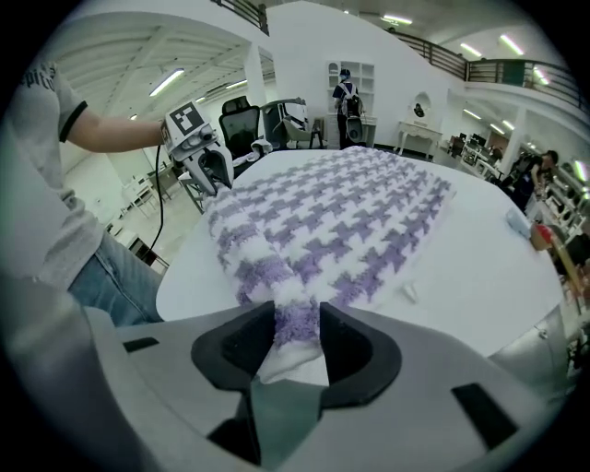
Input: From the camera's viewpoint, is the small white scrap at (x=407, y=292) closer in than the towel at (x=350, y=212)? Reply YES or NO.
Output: YES
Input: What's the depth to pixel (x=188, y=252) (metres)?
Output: Depth: 0.220m.
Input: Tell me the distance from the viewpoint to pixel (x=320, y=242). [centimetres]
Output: 19.1cm.
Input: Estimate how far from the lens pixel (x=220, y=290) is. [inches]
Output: Maybe 6.5in.
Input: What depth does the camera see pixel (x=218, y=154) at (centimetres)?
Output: It's roughly 25.4cm from the lens.
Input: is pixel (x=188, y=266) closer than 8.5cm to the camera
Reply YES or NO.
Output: NO
